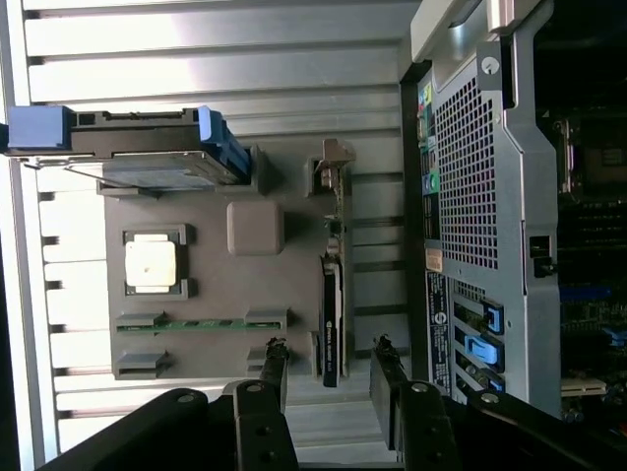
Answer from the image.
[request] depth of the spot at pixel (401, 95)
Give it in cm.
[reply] About 33.2 cm.
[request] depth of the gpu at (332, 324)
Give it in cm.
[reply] About 27.1 cm.
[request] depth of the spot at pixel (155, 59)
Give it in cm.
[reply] About 34.5 cm.
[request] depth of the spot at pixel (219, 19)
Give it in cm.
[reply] About 34.4 cm.
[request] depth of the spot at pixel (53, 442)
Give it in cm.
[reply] About 35.2 cm.
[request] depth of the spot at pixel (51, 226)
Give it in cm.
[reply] About 34.6 cm.
